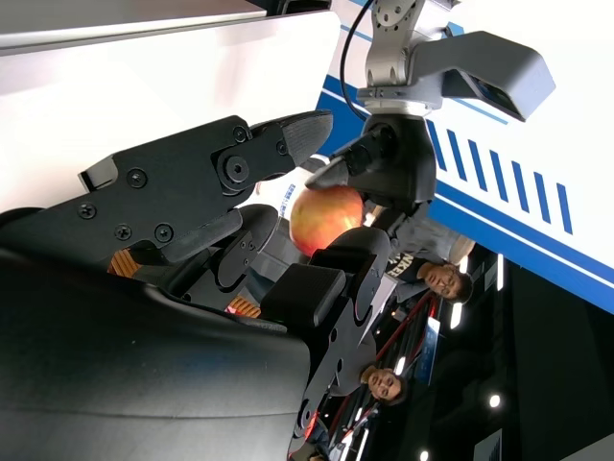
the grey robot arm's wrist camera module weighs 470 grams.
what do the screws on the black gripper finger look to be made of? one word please metal
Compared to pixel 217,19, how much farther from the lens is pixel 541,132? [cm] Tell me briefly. Pixel 541,132 sits 62.3 centimeters further back.
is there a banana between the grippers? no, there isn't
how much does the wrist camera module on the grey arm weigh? it weighs 470 grams.
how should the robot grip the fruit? close the fingers gently around its middle so it doesn't bruise or slip out.
